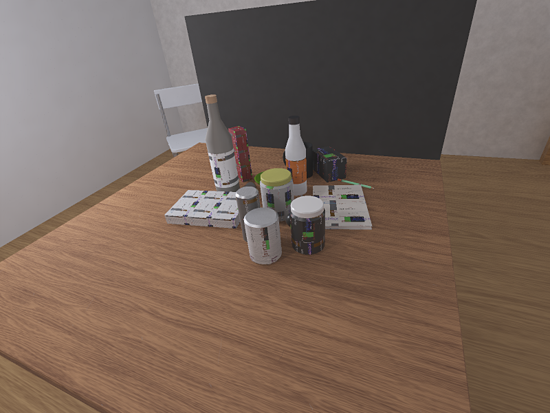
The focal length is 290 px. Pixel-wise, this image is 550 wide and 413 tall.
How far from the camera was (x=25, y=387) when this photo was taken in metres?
1.259

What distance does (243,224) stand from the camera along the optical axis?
690 millimetres

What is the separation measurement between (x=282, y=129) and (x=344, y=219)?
26.88 inches

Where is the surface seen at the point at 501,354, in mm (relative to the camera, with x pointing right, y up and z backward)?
(940, -615, -1211)

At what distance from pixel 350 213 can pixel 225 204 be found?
349mm

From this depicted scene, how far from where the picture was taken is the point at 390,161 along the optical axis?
41.15 inches

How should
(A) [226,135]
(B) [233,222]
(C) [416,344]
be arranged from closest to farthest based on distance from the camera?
(C) [416,344]
(B) [233,222]
(A) [226,135]

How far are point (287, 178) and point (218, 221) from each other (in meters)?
0.217

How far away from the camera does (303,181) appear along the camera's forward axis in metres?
0.876

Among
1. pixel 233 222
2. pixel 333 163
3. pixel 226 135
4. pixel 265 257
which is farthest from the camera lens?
pixel 333 163

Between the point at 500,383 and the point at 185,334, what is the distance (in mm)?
1271

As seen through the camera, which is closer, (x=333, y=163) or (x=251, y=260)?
(x=251, y=260)

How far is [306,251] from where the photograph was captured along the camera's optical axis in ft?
2.145

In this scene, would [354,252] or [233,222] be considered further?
[233,222]

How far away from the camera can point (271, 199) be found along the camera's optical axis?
74.3cm

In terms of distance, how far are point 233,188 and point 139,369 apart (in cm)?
54.4

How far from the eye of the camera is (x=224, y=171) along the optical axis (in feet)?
2.832

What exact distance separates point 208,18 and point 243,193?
916 mm

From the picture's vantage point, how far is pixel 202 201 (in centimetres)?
85.6

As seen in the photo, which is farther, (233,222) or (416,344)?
(233,222)

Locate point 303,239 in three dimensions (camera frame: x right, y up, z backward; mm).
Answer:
(62, -73, -638)

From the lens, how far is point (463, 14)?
2.886ft

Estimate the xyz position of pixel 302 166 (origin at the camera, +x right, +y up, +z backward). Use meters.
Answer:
(0.081, 0.115, -0.850)
